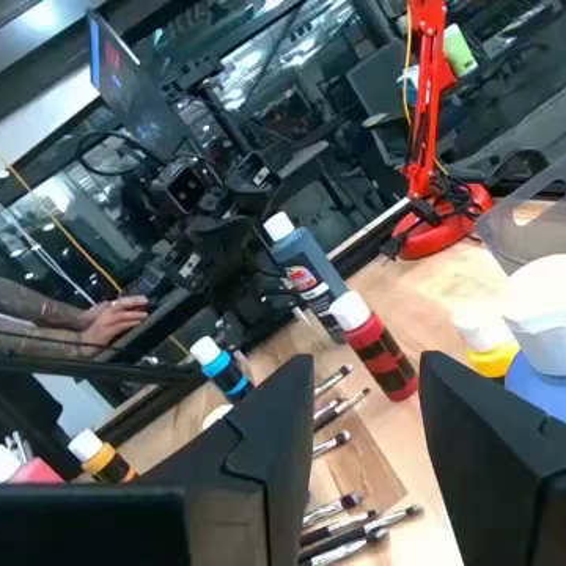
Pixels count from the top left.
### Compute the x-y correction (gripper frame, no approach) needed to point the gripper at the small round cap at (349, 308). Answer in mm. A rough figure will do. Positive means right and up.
[7, -106]

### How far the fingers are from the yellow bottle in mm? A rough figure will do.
188

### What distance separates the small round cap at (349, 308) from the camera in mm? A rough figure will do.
407

